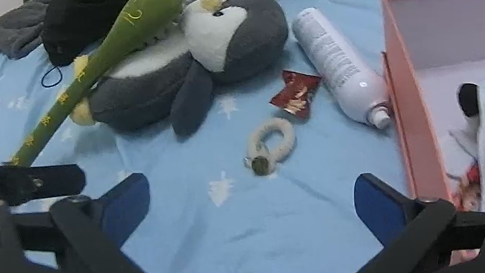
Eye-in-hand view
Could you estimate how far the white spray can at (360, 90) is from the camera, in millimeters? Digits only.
415
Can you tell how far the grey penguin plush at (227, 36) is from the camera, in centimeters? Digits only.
49.1
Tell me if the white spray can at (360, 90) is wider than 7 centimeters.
no
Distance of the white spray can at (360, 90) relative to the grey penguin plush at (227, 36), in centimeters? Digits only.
18.2
